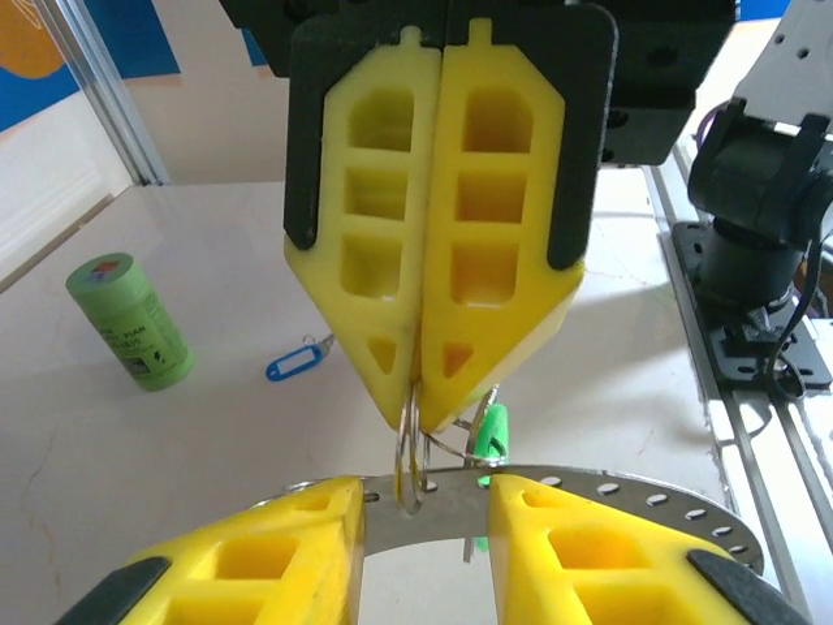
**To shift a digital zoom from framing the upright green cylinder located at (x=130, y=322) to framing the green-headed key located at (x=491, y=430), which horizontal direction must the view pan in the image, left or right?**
right

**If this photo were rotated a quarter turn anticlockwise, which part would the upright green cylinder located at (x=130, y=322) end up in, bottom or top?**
bottom

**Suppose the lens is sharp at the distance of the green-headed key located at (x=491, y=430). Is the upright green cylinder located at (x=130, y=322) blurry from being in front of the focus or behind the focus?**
behind the focus

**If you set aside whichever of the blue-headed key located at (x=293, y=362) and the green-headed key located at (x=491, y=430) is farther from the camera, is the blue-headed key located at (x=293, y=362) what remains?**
no

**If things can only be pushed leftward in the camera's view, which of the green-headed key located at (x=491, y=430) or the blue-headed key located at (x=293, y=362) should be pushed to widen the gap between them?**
the blue-headed key

